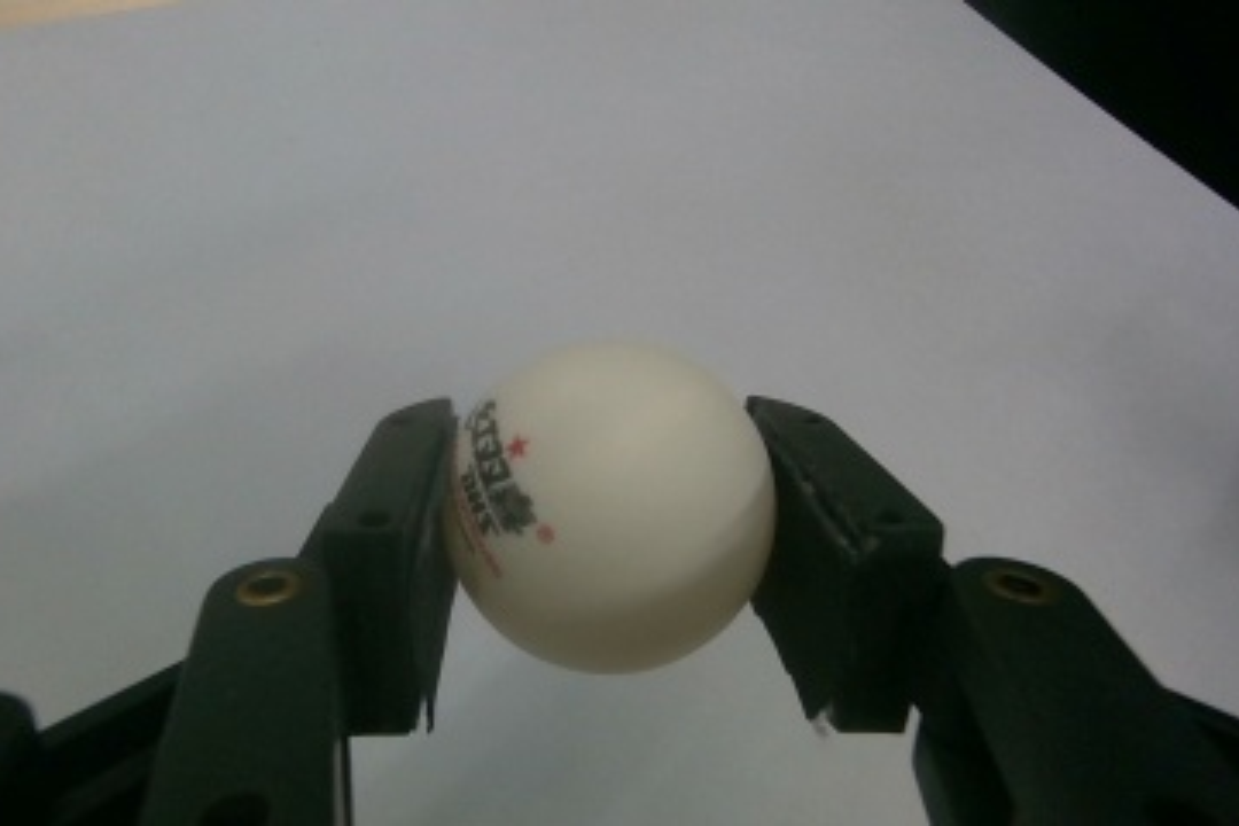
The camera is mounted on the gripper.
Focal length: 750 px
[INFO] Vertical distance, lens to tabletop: 7.4 in
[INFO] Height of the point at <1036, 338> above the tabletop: 0.0 in
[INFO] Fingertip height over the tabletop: 3.7 in
